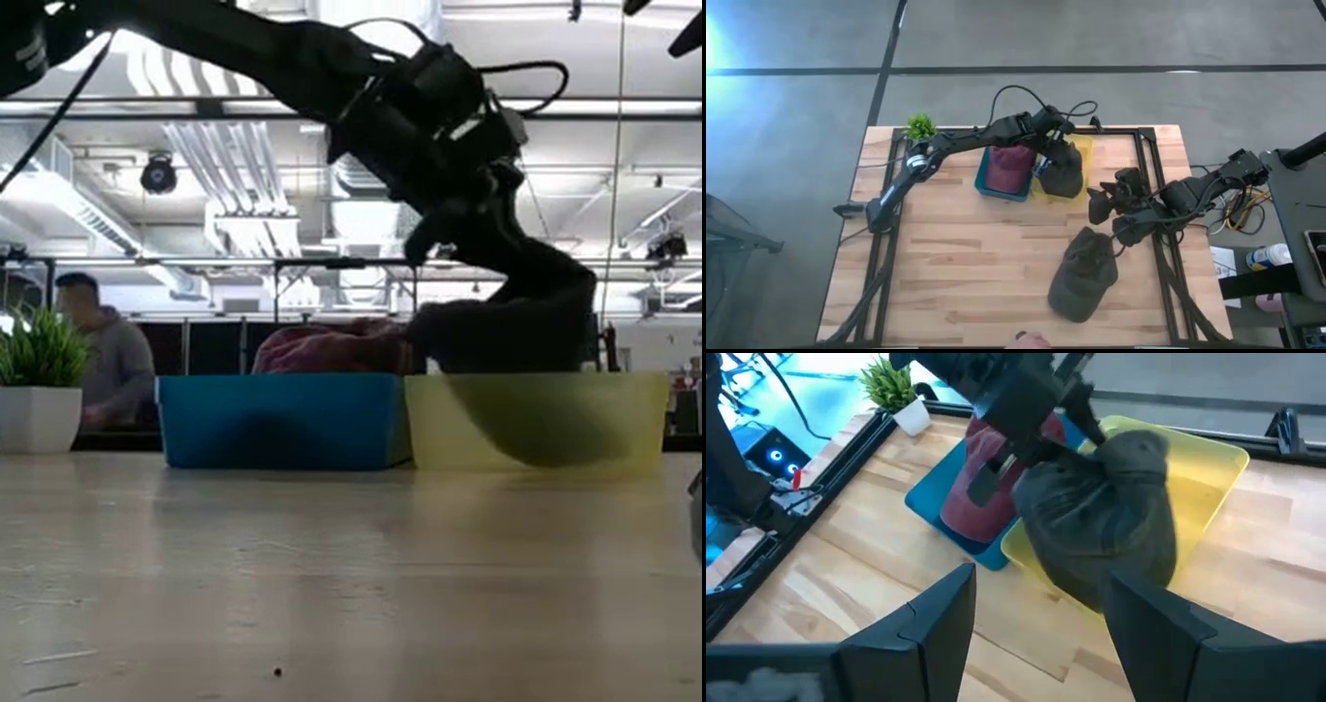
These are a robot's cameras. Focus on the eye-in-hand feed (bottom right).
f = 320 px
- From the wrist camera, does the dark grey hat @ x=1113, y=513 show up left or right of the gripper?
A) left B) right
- B) right
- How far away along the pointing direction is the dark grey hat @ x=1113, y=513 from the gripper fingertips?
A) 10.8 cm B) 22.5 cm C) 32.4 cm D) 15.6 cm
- D) 15.6 cm
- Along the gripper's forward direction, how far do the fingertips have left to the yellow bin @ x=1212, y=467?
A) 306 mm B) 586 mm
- A) 306 mm
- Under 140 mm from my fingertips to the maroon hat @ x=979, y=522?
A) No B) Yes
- A) No
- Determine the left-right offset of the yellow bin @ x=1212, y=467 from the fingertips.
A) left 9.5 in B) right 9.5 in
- B) right 9.5 in
